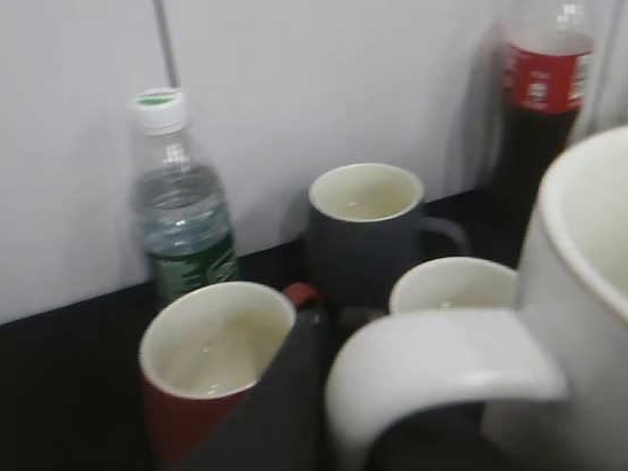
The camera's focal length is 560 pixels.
The spot at <32, 253> lies at a distance from the red mug at <207, 347> of about 16 cm.
The spot at <227, 288> and the spot at <410, 234> sit about 13 cm from each other.
The 3D distance between the spot at <538, 173> and the spot at <425, 99> comes to 11 cm.
